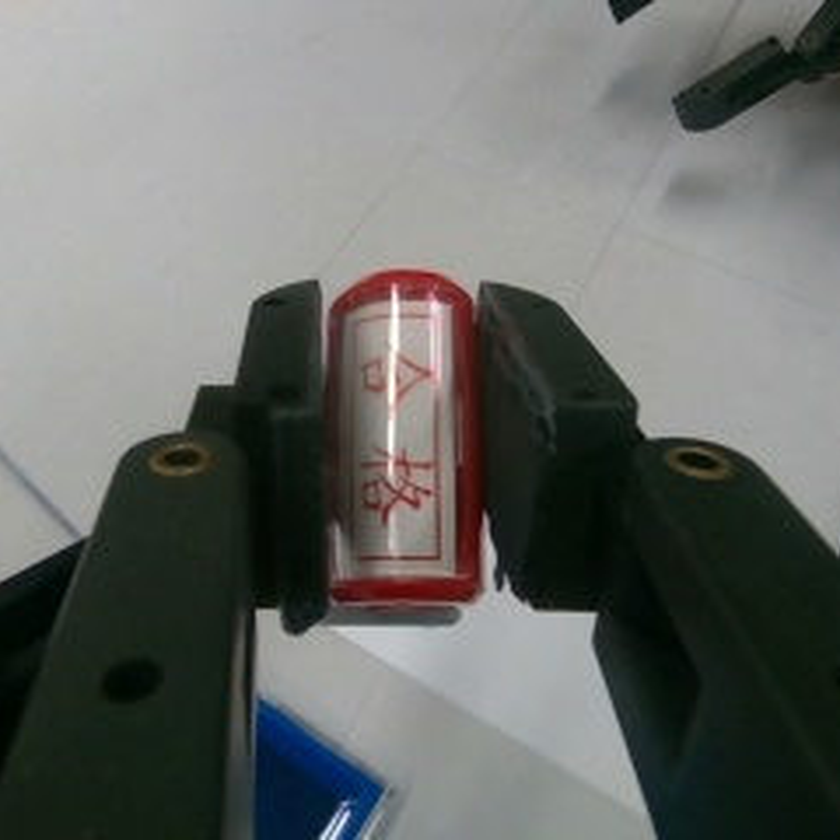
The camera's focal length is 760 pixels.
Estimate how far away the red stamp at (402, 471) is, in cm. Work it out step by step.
True span ≈ 4.7 cm
Endpoints: (397, 270), (407, 610)
Span in pixels = √((407 - 397)² + (610 - 270)²) = 340 px
Depth = focal length × true span / span in pixels = 760 × 4.7 / 340 = 10.5 cm
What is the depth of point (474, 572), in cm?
10.2
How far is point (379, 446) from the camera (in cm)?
10.3
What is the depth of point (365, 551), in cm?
10.1
